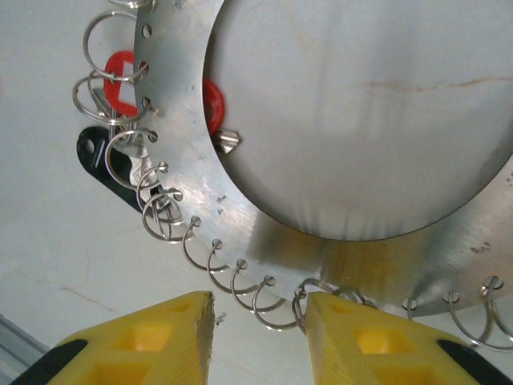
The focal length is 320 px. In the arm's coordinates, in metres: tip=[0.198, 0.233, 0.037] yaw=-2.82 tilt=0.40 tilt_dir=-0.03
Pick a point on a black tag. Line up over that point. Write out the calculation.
Black tag: pixel (102, 159)
Where the gripper would land: (279, 271)
Offset right in the image ~ -0.079 m
Offset up in the image ~ 0.033 m
Image right, in the arm's axes = (cos(yaw), sin(yaw)) = (cos(-2.82), sin(-2.82)) = (-0.949, -0.316)
Image up, in the arm's axes = (-sin(yaw), cos(yaw)) = (0.316, -0.949)
Move = offset right * image right + offset up * image up = -0.079 * (-0.949, -0.316) + 0.033 * (0.316, -0.949) = (0.085, -0.006) m
Target = tip + move = (0.198, 0.233) + (0.085, -0.006) = (0.283, 0.227) m
Distance to move = sqrt(0.085**2 + (-0.006)**2) = 0.085 m
Lined up before moving (within 0.02 m)? 0.085 >= 0.02, so no
